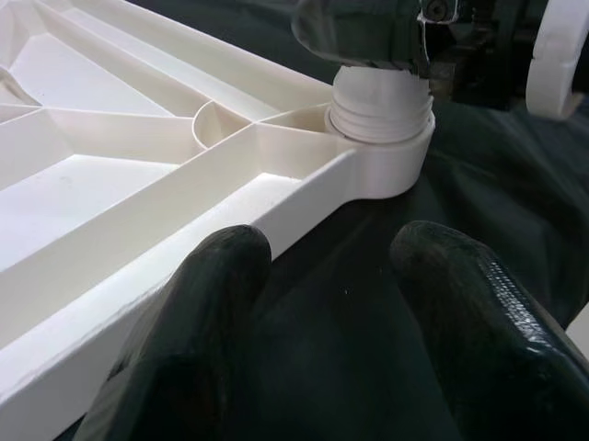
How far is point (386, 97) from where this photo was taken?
0.138 metres

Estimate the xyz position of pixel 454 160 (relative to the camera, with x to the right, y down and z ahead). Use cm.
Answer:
(8.3, -3.1, 19.8)

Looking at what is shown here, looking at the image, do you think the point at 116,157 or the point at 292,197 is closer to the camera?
the point at 292,197

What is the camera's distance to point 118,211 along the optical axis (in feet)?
0.427

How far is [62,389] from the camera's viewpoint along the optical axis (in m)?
0.091

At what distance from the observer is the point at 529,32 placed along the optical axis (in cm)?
10.1

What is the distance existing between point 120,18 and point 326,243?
259 mm

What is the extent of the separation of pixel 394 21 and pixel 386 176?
0.069 metres

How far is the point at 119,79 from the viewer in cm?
24.8

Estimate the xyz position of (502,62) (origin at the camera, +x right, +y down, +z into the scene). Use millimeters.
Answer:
(59, -45, 107)

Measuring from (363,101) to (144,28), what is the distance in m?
0.210

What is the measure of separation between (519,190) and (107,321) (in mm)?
182

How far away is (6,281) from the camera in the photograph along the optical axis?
111mm

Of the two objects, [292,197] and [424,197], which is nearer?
[292,197]

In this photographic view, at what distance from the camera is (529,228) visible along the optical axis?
164 millimetres

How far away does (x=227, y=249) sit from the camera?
0.080 m

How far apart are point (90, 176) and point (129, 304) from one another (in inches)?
4.25

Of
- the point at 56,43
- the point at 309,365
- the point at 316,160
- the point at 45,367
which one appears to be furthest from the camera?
the point at 56,43

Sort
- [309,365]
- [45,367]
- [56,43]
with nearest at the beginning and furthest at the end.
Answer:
[45,367] < [309,365] < [56,43]

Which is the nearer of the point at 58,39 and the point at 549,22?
the point at 549,22

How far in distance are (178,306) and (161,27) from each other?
25.4 centimetres

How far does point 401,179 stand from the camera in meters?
0.163

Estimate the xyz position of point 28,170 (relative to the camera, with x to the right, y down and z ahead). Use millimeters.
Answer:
(-134, -24, 186)
